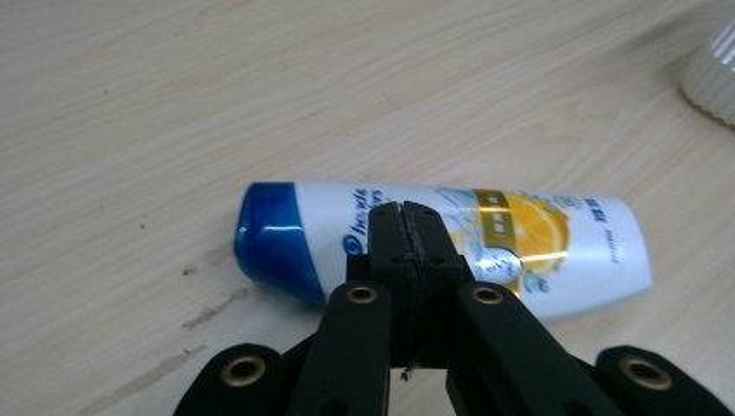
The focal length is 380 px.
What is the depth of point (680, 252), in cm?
19.4
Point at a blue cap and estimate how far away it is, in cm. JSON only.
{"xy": [271, 247], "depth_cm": 14.7}
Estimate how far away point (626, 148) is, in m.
0.233
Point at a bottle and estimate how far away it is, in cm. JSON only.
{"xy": [552, 245], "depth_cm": 15.0}
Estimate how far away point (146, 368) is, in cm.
15.2
